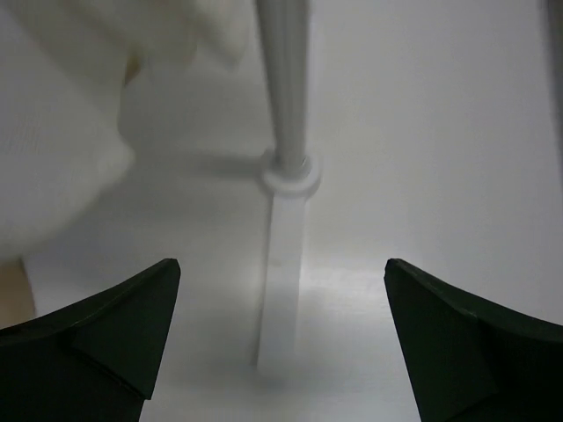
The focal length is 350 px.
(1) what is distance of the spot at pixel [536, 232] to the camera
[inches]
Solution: Approx. 13.8 in
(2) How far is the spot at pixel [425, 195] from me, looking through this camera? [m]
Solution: Approx. 0.357 m
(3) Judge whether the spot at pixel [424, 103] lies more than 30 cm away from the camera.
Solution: Yes
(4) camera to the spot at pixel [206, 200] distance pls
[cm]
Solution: Approx. 34.6 cm
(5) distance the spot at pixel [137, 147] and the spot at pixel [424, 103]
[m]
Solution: Approx. 0.319 m
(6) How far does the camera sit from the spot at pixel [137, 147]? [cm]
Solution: Approx. 36.2 cm
